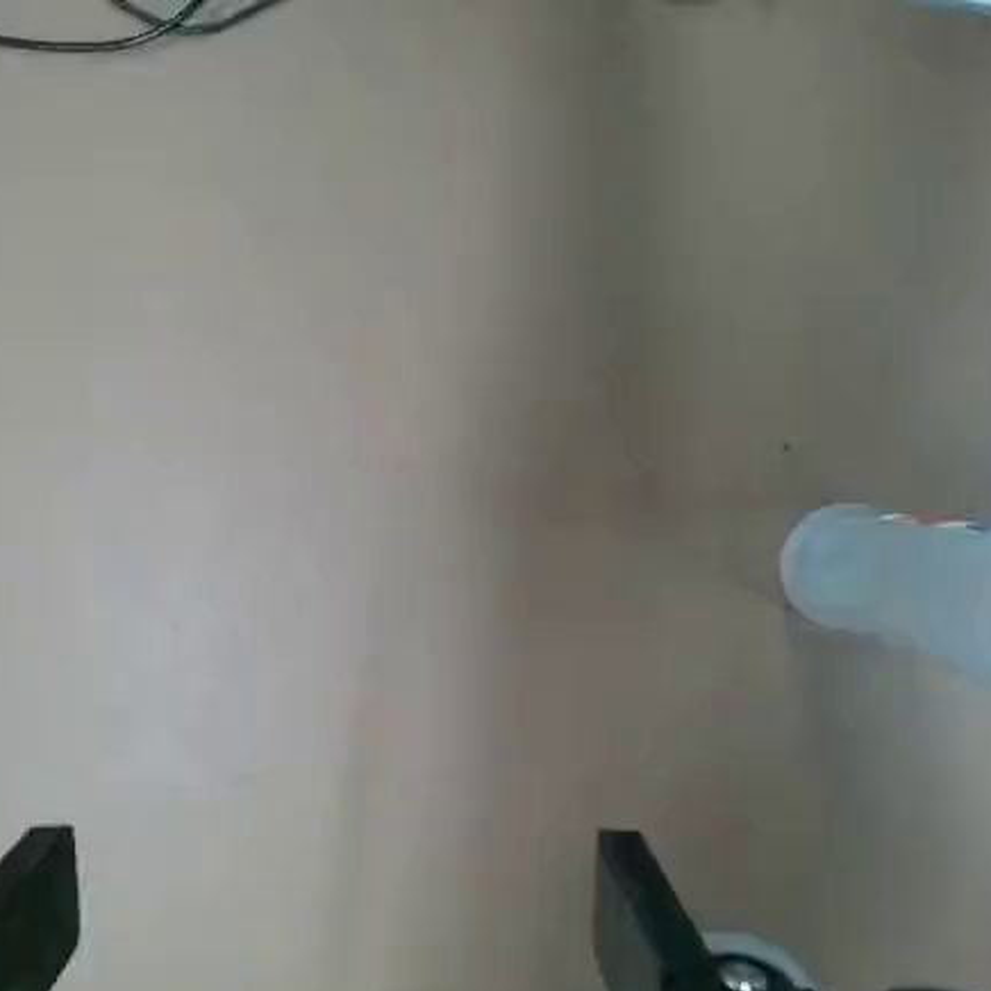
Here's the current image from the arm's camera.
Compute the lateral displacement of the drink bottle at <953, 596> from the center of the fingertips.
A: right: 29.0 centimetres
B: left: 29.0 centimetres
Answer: A: right: 29.0 centimetres
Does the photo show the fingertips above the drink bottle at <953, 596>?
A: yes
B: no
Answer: B: no
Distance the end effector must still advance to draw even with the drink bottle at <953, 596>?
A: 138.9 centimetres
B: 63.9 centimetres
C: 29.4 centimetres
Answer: C: 29.4 centimetres
